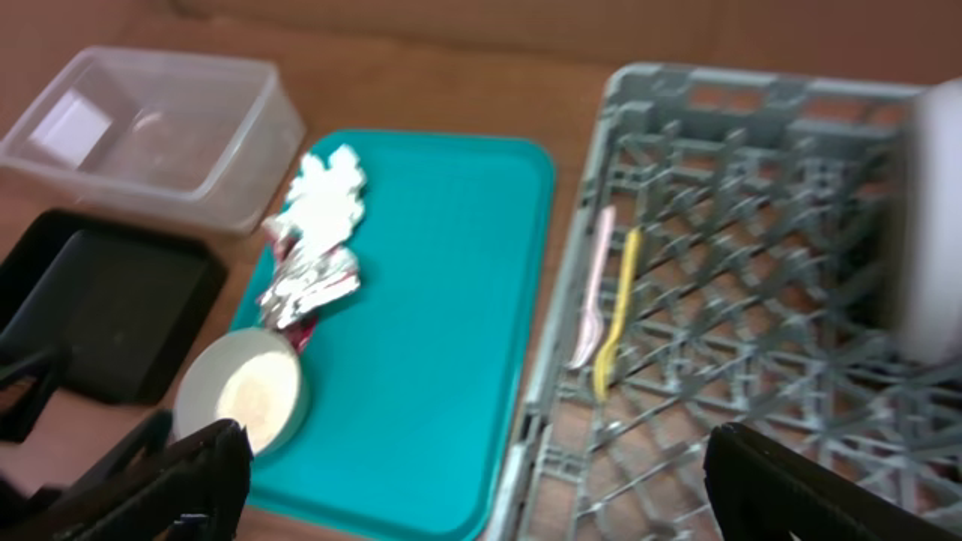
> Teleop check — nudging the hand 20 centimetres forward, would it still be short of the small white bowl at column 248, row 347?
Yes
> Please report the left/right offset of the small white bowl at column 248, row 347 from the gripper. No need to be exact. Spell it out.
Left: twenty-two centimetres
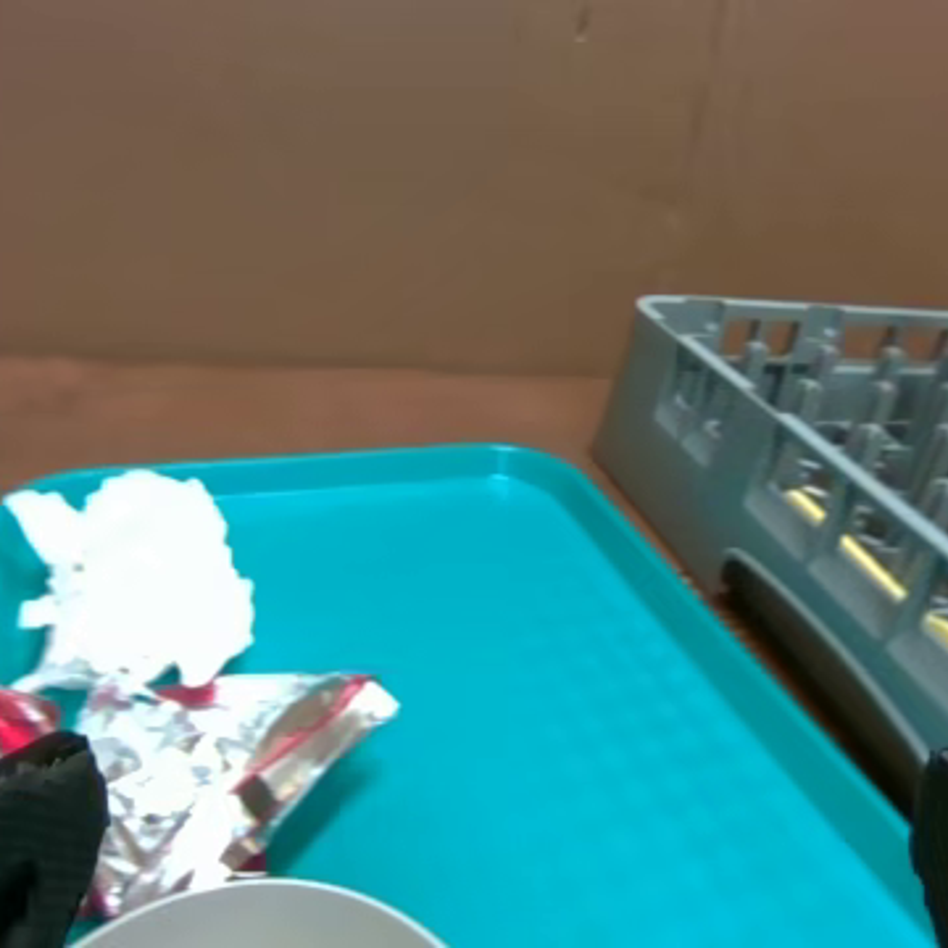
> Teleop check — nudging the hand 30 centimetres forward, would it still be short of the red-and-silver wrapper at column 211, row 751?
No
> Please report the left/right offset of the red-and-silver wrapper at column 211, row 751 from the gripper. No need to be exact. Spell it out.
Left: nine centimetres
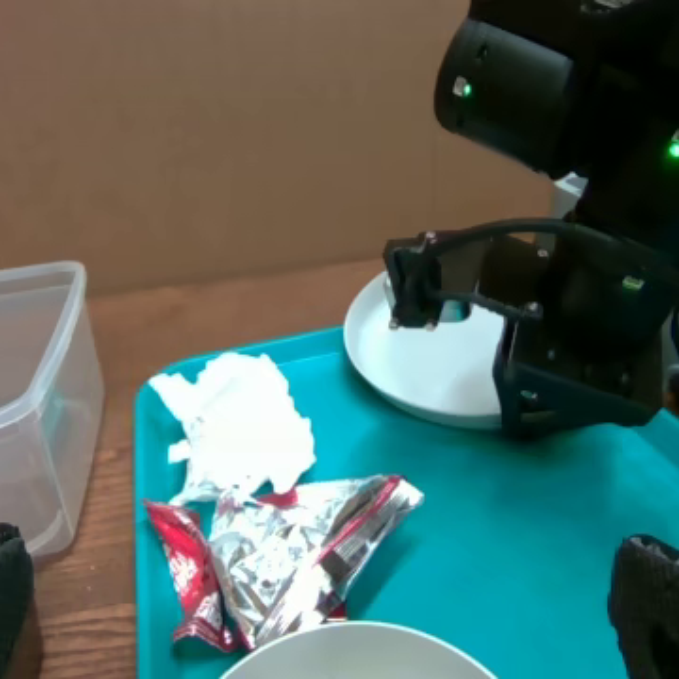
> Teleop check — nudging the hand 52 centimetres forward, would it still be short of the white plate at column 427, row 366?
No
> Please report the left/right offset of the white plate at column 427, row 366 from the gripper. No need to be exact. Spell it out.
Right: seven centimetres
